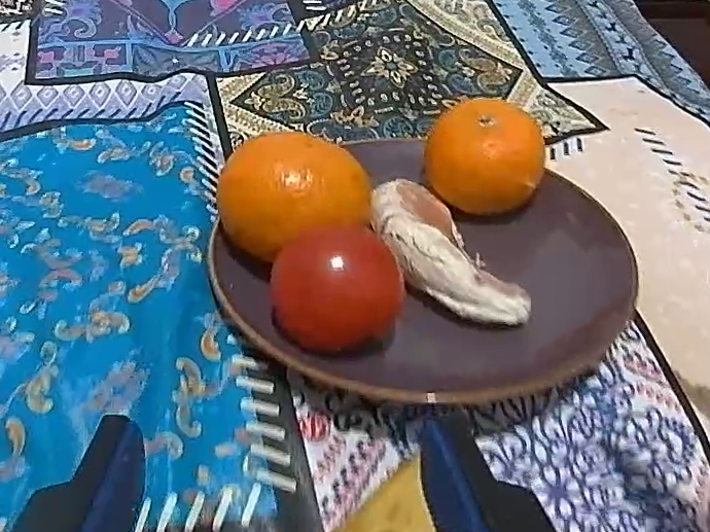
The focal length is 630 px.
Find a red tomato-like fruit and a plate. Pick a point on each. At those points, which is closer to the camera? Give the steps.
Red tomato-like fruit: pixel (338, 285), depth ≈ 22.0 cm
Plate: pixel (561, 243), depth ≈ 28.9 cm
Comparison: 22.0 < 28.9
Answer: red tomato-like fruit
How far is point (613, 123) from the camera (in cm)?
36.5
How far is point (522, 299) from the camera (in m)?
0.24
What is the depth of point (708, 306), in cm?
27.1
